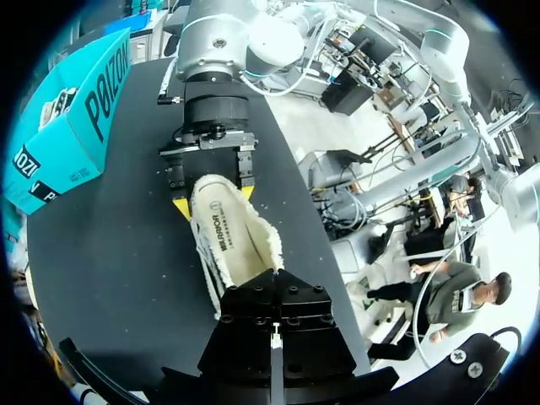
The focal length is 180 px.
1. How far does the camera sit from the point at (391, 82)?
Approximately 107.1 in
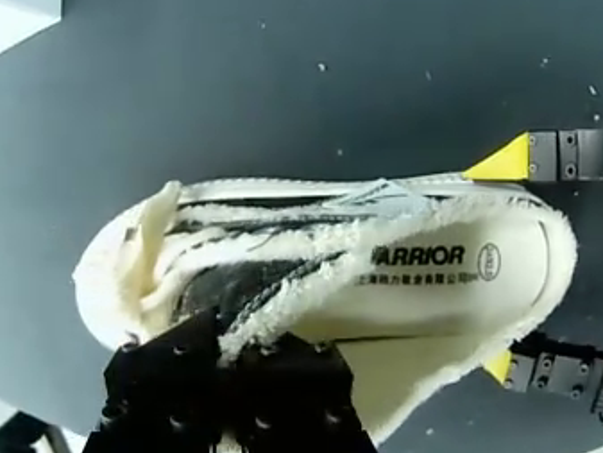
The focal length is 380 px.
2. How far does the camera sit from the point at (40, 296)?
Approximately 9.9 in
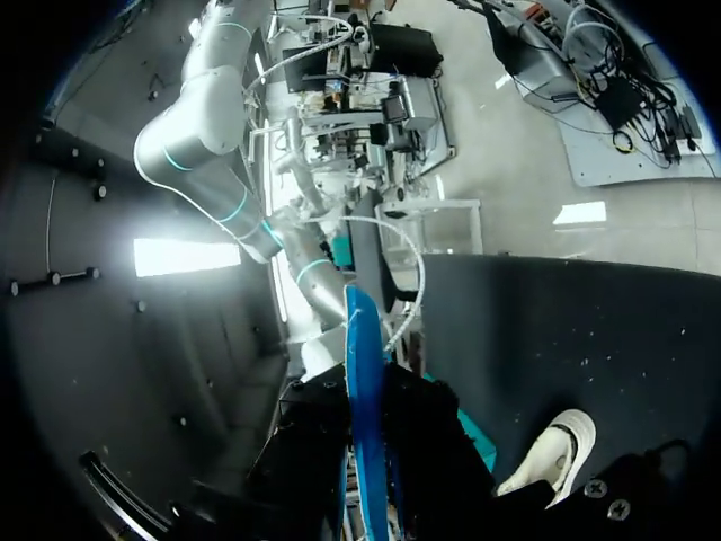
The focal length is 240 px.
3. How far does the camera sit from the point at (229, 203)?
Approximately 14.8 in
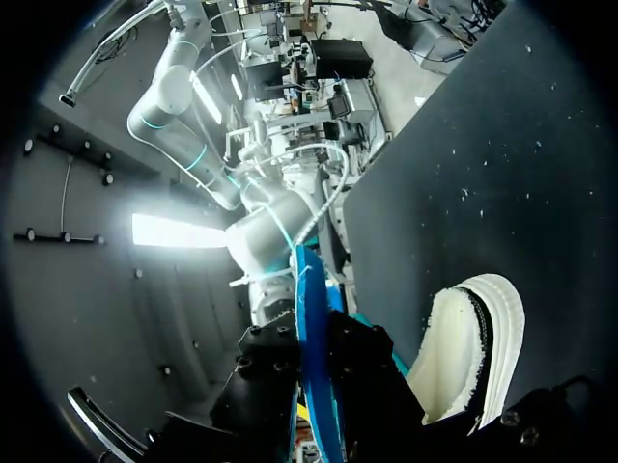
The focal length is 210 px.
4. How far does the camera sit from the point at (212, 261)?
Approximately 155.7 in
